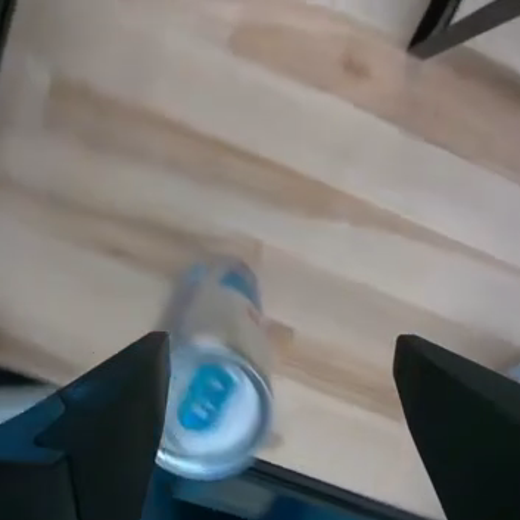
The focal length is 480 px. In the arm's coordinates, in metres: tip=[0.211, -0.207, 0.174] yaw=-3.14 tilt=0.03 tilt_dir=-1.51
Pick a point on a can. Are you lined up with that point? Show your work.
Can: pixel (217, 420)
Where the gripper would land: (258, 203)
Error right in the image ≈ -0.019 m
Error up in the image ≈ -0.056 m
Image right, in the arm's axes = (cos(yaw), sin(yaw)) = (cos(-3.14), sin(-3.14)) = (-1.000, -0.002)
Image up, in the arm's axes = (-sin(yaw), cos(yaw)) = (0.002, -1.000)
Move = error right × image right + error up × image up = -0.019 × (-1.000, -0.002) + (-0.056) × (0.002, -1.000) = (0.019, 0.056) m
Target = tip + move = (0.211, -0.207) + (0.019, 0.056) = (0.230, -0.151) m
Distance to move = √(0.019² + 0.056²) = 0.059 m
Lined up (within 0.02 m)? 0.059 ≥ 0.02, so no
